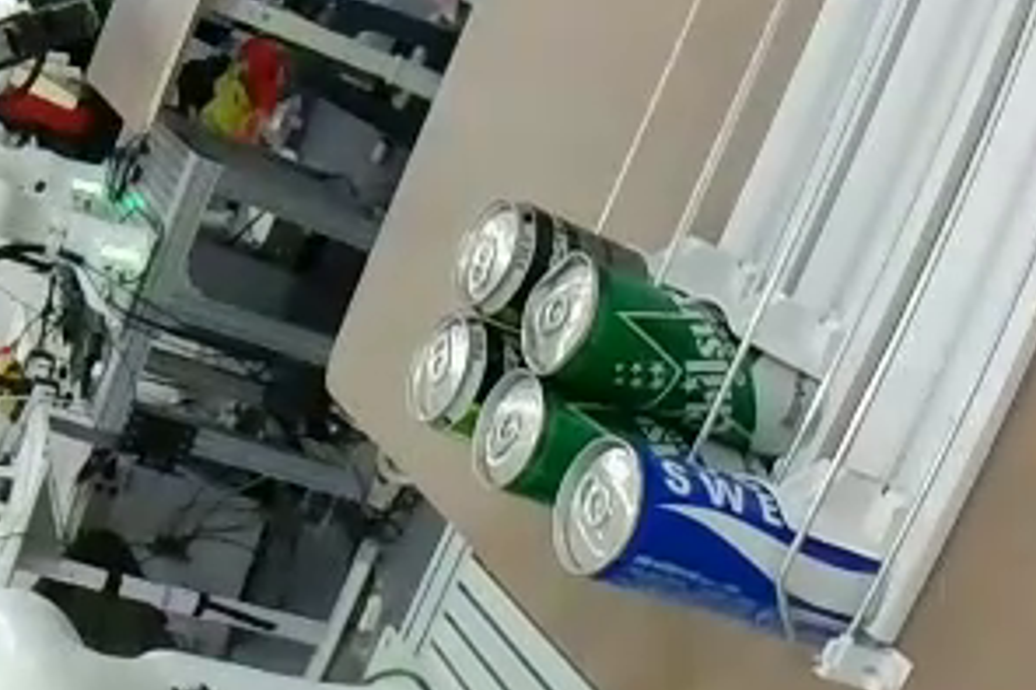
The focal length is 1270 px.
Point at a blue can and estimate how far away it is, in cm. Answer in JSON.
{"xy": [659, 527], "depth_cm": 43.6}
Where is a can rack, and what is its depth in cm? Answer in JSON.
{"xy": [922, 180], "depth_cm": 52.2}
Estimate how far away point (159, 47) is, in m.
2.53
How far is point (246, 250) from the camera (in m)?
3.04
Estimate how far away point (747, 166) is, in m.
0.65
